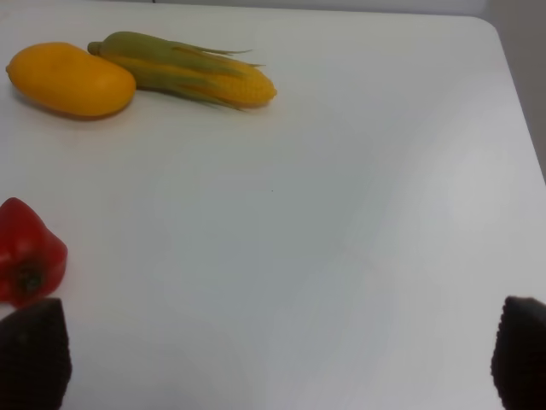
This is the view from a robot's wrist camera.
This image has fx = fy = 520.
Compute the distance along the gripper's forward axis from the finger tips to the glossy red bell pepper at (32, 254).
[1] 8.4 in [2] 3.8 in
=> 1
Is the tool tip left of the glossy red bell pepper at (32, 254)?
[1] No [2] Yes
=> 1
